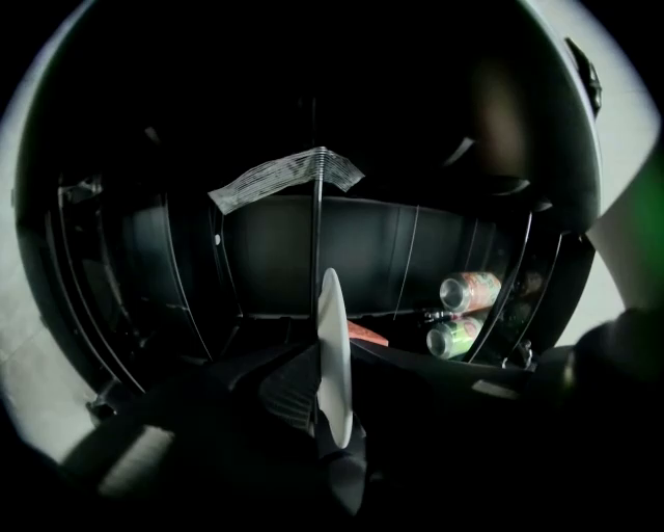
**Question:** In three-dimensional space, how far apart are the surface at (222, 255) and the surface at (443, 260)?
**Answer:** Best guess: 49.8 cm.

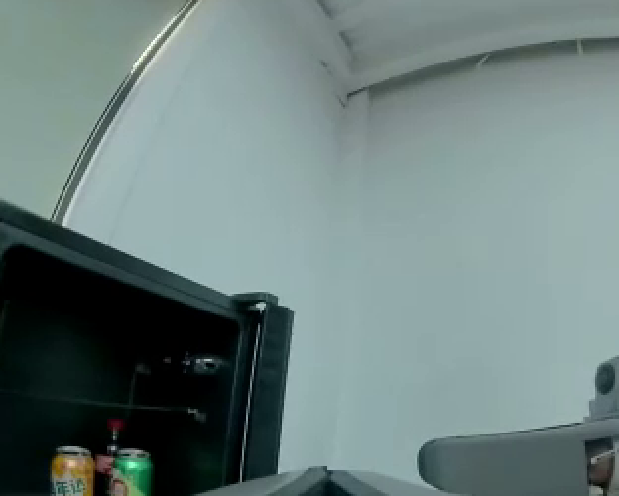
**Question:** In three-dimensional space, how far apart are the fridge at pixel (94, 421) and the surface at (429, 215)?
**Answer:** Best guess: 135.9 cm.

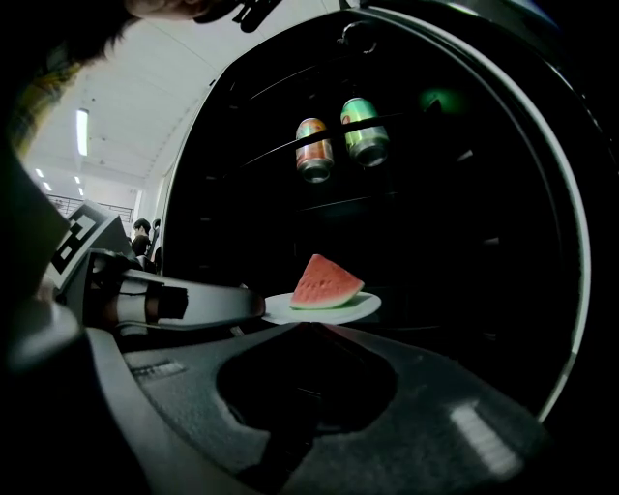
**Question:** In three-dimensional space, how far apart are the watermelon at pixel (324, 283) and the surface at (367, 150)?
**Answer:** Best guess: 18.6 cm.

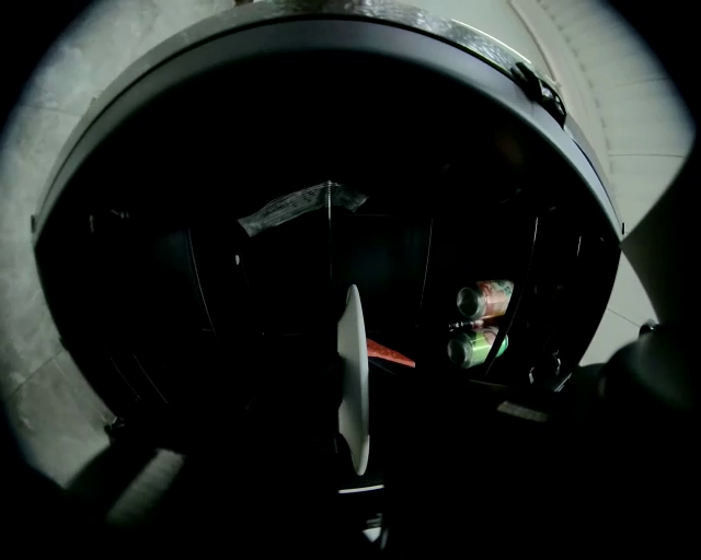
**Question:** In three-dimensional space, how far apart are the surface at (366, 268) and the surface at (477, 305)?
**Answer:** Best guess: 21.0 cm.

